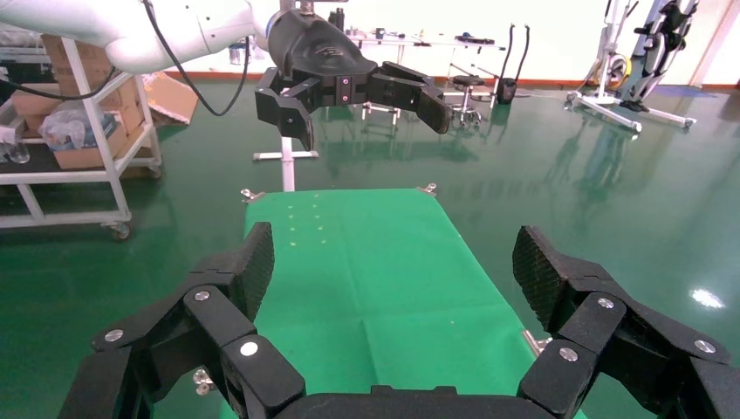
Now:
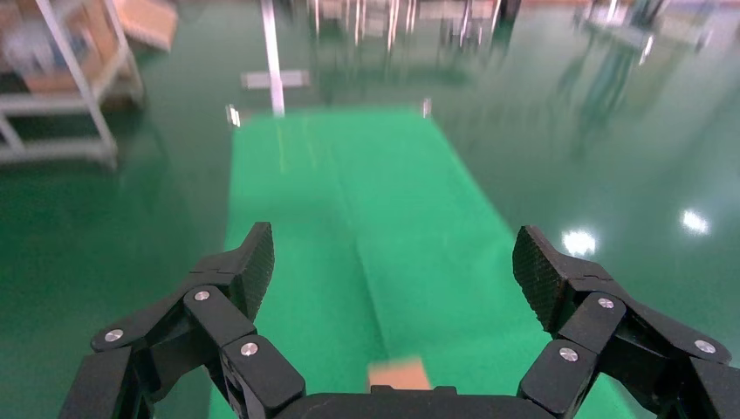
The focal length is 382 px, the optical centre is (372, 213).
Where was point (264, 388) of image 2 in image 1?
on the gripper
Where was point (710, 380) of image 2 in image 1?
on the gripper
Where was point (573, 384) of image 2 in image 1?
on the gripper
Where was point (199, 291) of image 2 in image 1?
on the gripper
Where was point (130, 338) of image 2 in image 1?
on the gripper
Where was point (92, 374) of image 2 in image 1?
on the gripper
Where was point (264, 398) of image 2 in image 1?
on the gripper
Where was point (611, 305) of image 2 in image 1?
on the gripper
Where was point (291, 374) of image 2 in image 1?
on the gripper
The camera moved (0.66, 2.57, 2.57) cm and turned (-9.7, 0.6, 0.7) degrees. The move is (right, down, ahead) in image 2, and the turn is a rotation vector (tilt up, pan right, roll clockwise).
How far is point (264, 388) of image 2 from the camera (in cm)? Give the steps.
Match in image 1: it moves with the camera, so can't triangulate
Estimated depth ≈ 7.4 cm
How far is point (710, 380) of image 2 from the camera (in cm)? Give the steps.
Match in image 1: it moves with the camera, so can't triangulate
Estimated depth ≈ 7.8 cm
